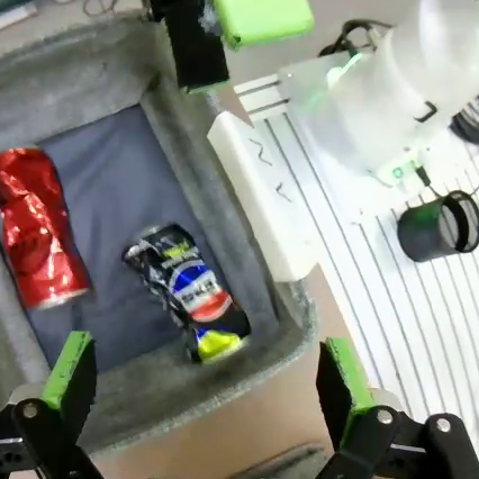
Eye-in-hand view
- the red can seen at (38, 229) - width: 54 mm
